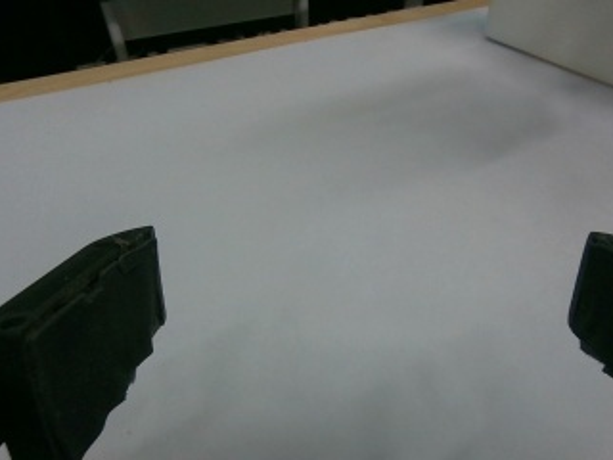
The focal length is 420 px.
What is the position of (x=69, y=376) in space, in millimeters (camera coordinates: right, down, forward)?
(-35, 22, 64)

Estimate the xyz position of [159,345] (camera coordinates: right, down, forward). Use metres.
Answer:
(-0.060, 0.048, 0.174)

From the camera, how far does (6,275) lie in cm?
20.5

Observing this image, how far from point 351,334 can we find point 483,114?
23.2 cm

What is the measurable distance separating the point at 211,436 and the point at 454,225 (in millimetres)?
158

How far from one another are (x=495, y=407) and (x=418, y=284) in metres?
0.062

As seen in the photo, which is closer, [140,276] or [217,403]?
[140,276]

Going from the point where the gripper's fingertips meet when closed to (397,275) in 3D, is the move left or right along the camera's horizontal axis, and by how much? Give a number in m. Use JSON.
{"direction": "right", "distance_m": 0.029}

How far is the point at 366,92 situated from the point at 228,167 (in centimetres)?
14.9

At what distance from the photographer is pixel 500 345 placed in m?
0.170

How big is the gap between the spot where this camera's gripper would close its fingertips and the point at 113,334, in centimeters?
6.3

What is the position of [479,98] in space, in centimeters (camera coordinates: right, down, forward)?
(14.5, -11.0, 34.0)

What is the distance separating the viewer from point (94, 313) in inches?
2.72

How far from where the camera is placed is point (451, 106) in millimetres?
330

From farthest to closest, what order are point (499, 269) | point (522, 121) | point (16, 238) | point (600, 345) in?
point (522, 121), point (16, 238), point (499, 269), point (600, 345)

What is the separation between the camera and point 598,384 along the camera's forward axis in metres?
0.156

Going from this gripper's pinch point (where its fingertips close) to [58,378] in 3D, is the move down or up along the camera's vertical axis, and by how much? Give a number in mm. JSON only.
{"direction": "down", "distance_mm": 19}

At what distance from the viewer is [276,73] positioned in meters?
0.380

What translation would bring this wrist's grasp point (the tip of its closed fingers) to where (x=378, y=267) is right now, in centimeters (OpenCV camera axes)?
(2.0, 1.6, 9.3)

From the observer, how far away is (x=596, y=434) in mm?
143

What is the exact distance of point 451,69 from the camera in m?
0.385

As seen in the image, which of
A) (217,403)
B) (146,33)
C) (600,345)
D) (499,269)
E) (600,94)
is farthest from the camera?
(146,33)

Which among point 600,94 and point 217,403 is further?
point 600,94

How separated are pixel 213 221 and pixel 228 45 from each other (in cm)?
33.6

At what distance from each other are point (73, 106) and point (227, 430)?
295 millimetres

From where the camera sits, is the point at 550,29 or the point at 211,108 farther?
the point at 550,29

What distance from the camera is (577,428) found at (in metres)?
0.145
